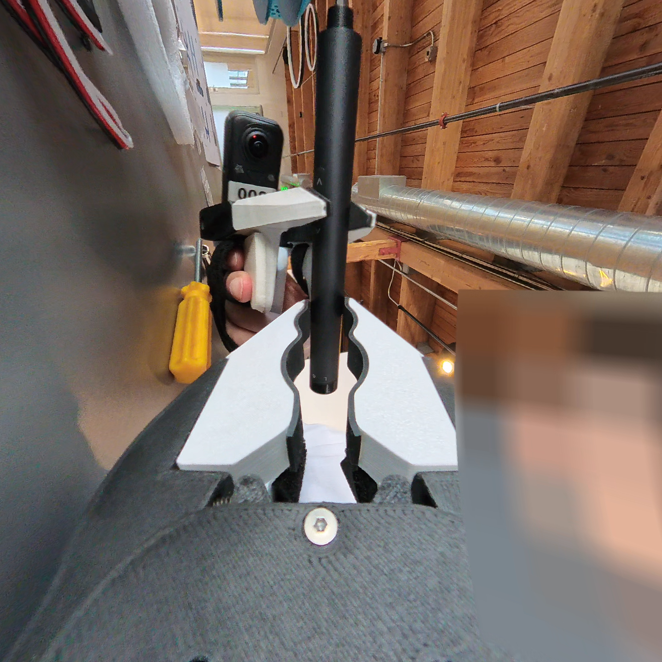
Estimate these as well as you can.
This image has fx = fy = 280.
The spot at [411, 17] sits 129.2 in from the camera.
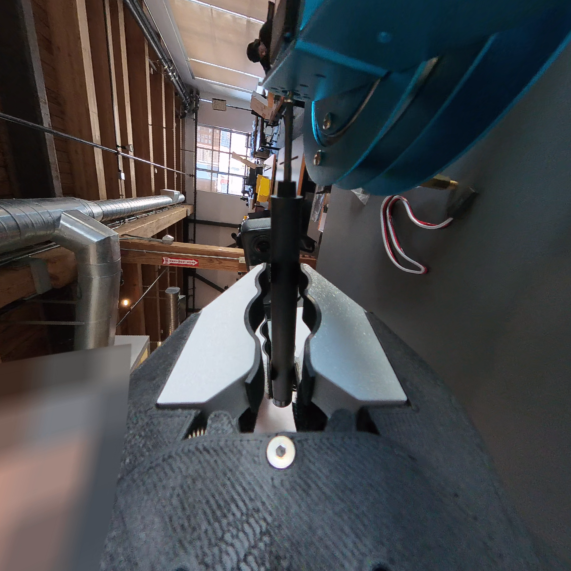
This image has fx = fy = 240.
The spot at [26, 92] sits 86.3 in from the camera.
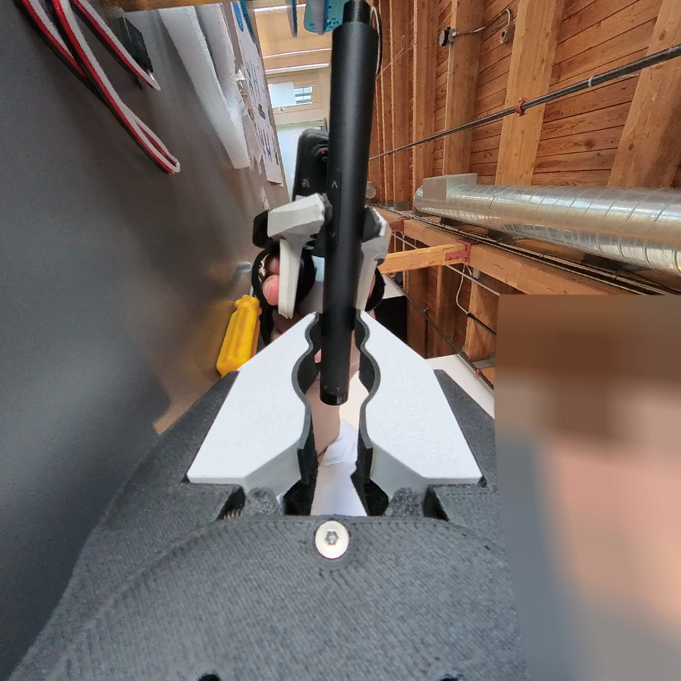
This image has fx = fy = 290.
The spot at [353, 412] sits 121.8 in from the camera.
